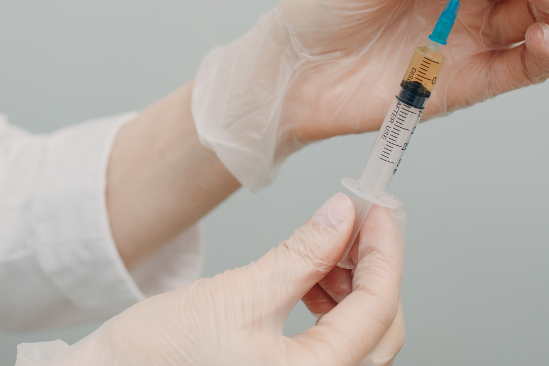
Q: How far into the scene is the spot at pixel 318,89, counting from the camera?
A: Roughly 30.0 centimetres from the viewpoint.
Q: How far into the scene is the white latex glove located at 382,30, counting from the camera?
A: Roughly 29.5 centimetres from the viewpoint.
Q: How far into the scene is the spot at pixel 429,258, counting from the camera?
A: Roughly 43.9 centimetres from the viewpoint.
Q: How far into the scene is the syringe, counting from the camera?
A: Roughly 26.4 centimetres from the viewpoint.
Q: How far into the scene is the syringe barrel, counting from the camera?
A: Roughly 26.7 centimetres from the viewpoint.
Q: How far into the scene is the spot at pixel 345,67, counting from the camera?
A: Roughly 29.7 centimetres from the viewpoint.
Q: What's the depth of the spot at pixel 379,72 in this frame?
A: The camera is 29.3 centimetres from the spot at pixel 379,72.
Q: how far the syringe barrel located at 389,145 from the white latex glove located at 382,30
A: It comes to 5.1 centimetres.
